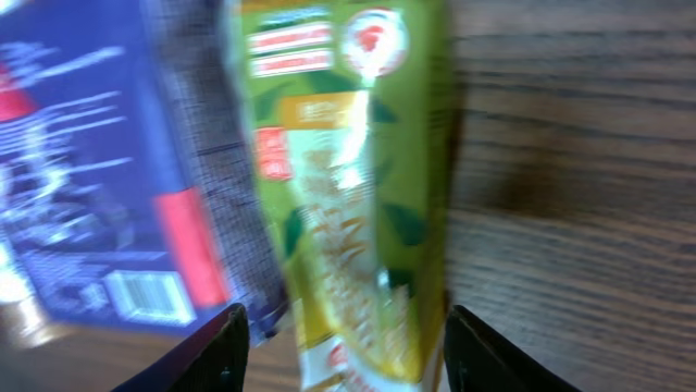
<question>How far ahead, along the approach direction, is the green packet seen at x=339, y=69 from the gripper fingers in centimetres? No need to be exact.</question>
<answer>2 centimeters</answer>
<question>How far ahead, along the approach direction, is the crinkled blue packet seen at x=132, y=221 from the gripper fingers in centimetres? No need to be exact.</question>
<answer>3 centimeters</answer>
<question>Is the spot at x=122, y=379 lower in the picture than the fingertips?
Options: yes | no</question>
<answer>yes</answer>
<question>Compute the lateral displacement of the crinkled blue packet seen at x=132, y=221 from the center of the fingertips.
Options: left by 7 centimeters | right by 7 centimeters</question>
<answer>left by 7 centimeters</answer>
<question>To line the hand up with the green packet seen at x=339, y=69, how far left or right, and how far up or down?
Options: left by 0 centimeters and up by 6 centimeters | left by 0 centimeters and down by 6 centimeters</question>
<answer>left by 0 centimeters and up by 6 centimeters</answer>
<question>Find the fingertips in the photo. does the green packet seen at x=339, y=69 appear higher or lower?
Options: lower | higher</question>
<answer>higher</answer>
